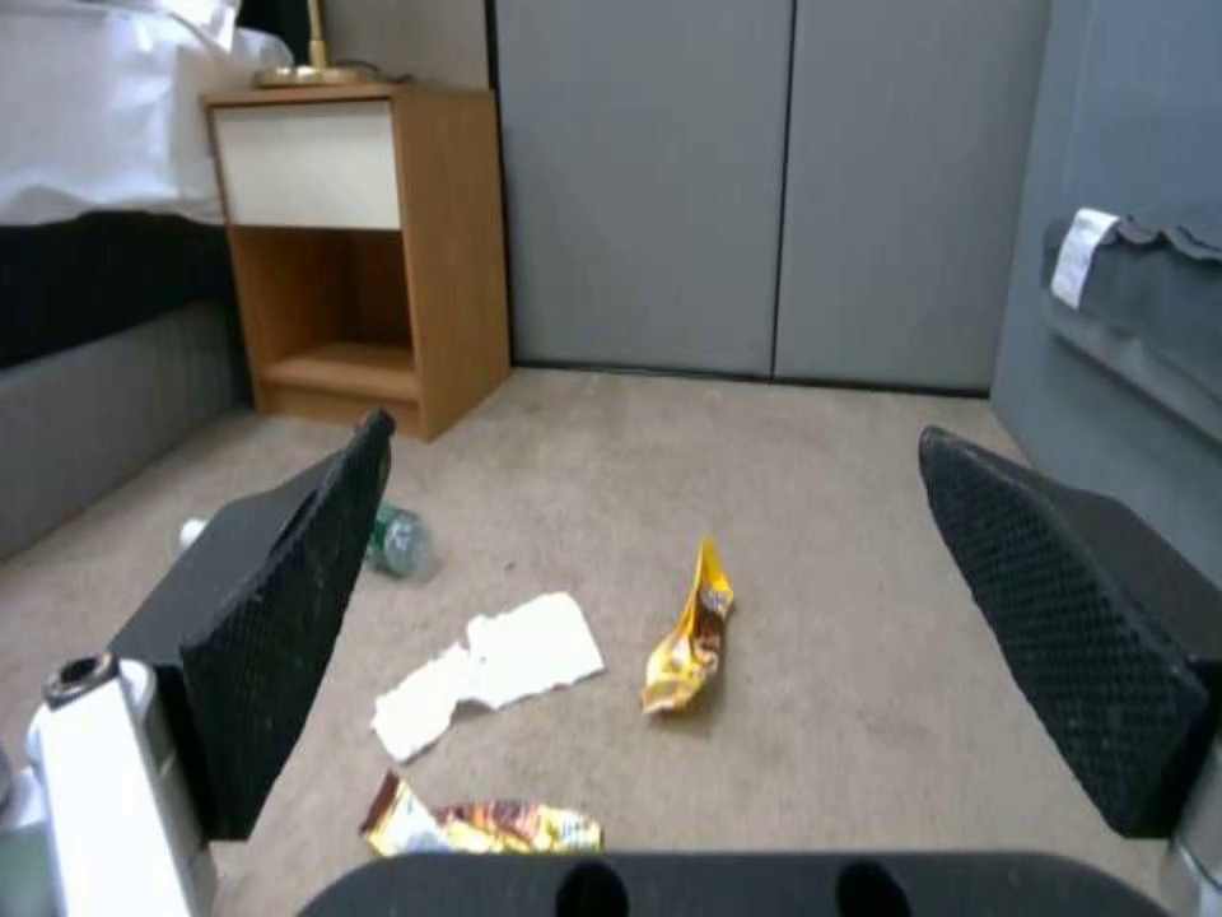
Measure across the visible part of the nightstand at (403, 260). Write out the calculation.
Real size ≈ 49.0 cm
Endpoints: (234, 270), (505, 255)
Size in the image = sqrt((505 - 234)^2 + (270 - 255)^2) = 271 px
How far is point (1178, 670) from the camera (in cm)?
6.9
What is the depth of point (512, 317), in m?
1.375
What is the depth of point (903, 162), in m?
1.119
